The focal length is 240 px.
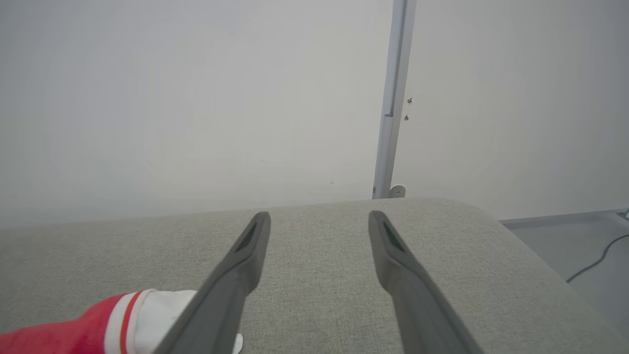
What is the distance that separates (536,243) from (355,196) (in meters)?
0.699

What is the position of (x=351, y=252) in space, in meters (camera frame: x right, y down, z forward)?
(0.045, 0.093, 0.297)

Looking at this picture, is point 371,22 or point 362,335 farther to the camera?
point 371,22

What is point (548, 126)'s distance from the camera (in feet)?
2.046

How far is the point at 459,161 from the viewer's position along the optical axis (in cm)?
63.9

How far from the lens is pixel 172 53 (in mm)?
403

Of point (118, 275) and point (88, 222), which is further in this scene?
point (88, 222)

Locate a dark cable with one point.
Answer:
(602, 257)

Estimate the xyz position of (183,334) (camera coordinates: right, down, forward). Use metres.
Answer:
(-0.030, 0.036, 0.055)

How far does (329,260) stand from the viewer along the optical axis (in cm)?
28.6

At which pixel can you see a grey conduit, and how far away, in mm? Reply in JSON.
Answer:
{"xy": [393, 98], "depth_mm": 540}

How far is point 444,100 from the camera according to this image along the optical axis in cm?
55.6

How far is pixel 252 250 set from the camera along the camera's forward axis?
8.4 centimetres

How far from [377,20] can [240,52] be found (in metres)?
0.244

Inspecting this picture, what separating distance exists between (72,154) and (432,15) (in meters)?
0.746

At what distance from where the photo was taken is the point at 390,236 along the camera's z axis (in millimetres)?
90

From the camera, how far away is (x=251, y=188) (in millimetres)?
537

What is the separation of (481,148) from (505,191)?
0.187 m

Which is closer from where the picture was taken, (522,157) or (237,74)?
(237,74)
